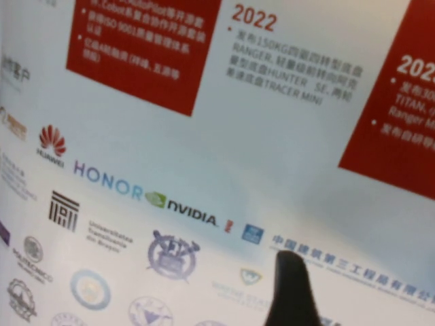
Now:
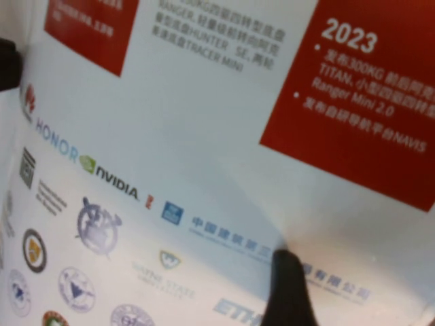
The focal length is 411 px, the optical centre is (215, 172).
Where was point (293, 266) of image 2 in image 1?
on the gripper
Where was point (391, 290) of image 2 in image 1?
out of view
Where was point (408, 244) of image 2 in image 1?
out of view
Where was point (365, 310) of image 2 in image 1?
out of view
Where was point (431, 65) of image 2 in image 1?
out of view
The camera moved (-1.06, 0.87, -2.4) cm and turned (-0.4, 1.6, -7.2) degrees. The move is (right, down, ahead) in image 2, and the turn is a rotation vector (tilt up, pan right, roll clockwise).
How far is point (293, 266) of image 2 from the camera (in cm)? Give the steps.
In image 1: it moves with the camera, so can't triangulate
Depth by eye ≈ 10.5 cm
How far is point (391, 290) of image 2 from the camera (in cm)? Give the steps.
In image 1: out of view, so can't triangulate
Depth by eye ≈ 11.2 cm
